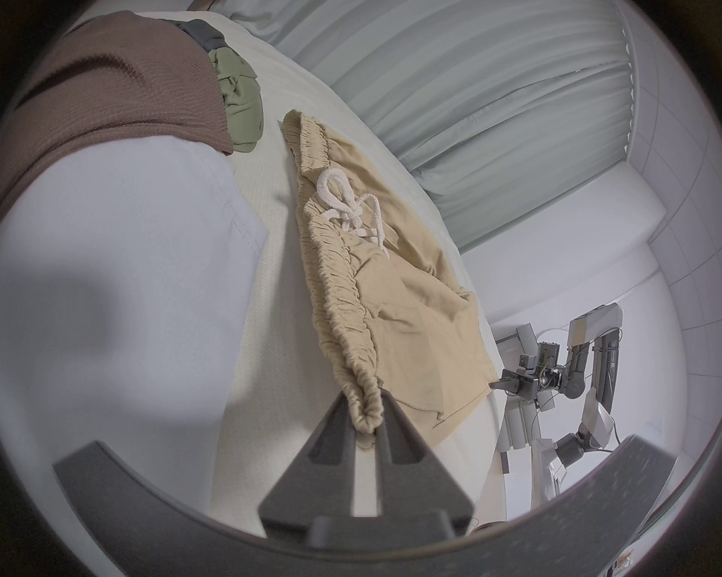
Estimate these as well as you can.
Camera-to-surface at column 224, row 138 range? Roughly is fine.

9 centimeters

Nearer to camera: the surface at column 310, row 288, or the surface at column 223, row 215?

The surface at column 223, row 215

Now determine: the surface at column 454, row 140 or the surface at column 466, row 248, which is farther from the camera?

The surface at column 466, row 248

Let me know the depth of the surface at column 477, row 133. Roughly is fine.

93 centimeters

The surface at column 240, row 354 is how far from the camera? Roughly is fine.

8 centimeters

